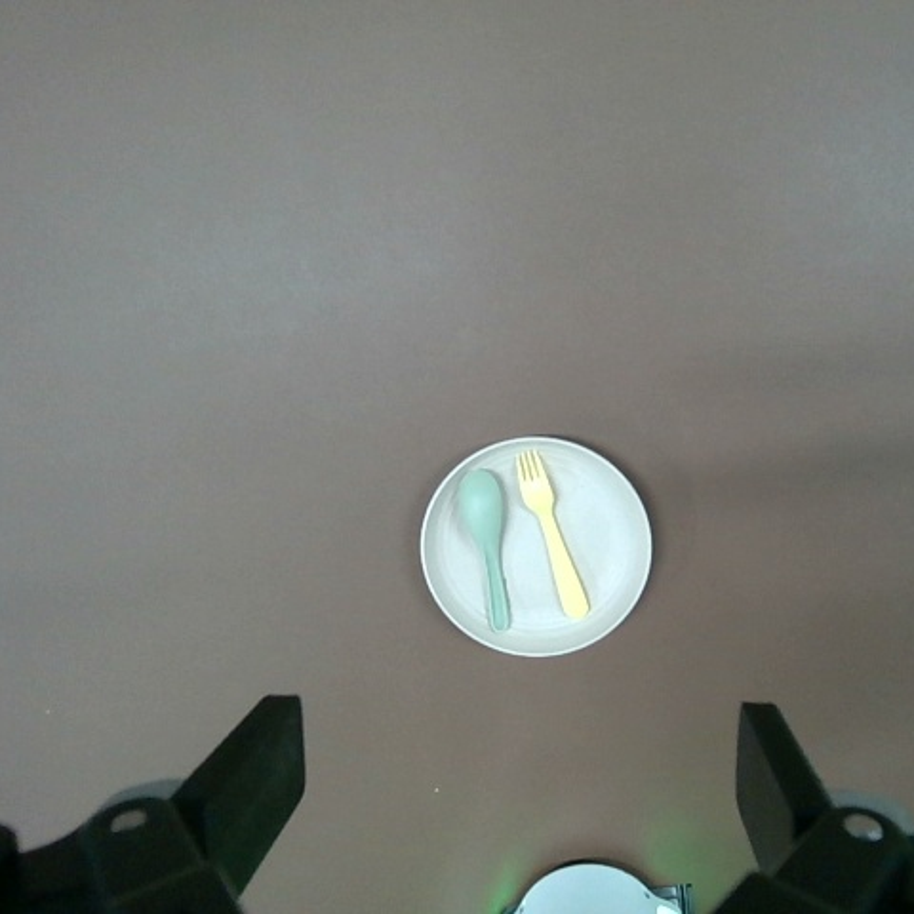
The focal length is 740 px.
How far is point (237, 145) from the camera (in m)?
0.584
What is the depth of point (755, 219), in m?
0.602
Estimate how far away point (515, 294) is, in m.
0.612
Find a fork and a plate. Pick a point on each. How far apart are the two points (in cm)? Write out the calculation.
Fork: pixel (551, 541), depth ≈ 65.1 cm
Plate: pixel (614, 518), depth ≈ 65.1 cm
Difference across the image ≈ 5.9 cm
Depth difference = 65.1 - 65.1 = 0.0 cm
Straight-line distance = √(difference across the image² + depth difference²) = √(5.9² + 0.0²) = 5.9 cm
